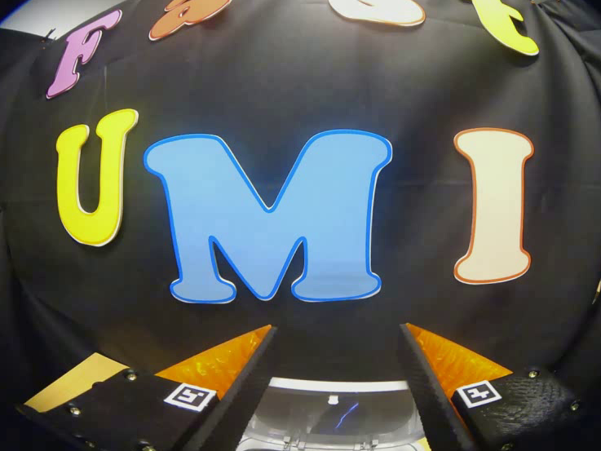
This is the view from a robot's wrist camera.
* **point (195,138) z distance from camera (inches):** 14.5
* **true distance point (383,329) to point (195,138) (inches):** 18.6
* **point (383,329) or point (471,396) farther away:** point (383,329)
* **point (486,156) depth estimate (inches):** 13.5
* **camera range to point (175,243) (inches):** 15.6
